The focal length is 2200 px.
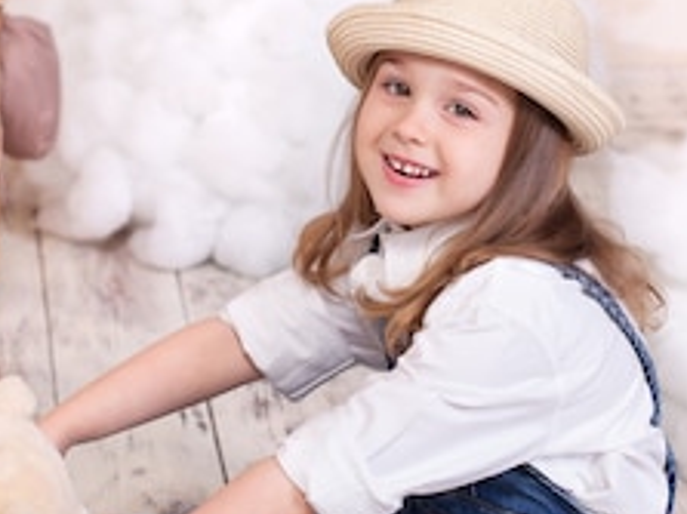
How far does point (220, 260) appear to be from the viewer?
94.9 inches

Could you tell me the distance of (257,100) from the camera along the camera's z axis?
2.39 meters

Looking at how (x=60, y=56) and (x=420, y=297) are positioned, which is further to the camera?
(x=60, y=56)

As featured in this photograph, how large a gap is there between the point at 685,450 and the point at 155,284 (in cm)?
65

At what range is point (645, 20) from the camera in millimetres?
3103

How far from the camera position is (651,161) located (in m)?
2.14

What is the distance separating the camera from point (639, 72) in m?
3.10

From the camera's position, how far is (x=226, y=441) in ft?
6.60

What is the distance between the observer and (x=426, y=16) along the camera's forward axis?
158 cm

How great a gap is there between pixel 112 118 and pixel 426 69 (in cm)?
86

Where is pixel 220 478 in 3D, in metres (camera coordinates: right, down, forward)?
(-0.11, 0.20, 1.95)

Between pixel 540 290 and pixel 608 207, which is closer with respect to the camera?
pixel 540 290

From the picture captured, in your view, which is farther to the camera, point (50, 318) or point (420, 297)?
point (50, 318)

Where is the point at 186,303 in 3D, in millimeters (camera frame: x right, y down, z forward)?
(-166, 49, 2322)

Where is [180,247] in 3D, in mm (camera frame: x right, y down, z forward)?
(-177, -10, 2382)

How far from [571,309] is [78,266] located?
91cm

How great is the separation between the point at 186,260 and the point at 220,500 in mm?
869

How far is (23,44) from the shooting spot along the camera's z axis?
7.19 ft

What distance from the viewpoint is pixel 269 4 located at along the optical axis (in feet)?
7.91

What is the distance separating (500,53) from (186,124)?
90 cm
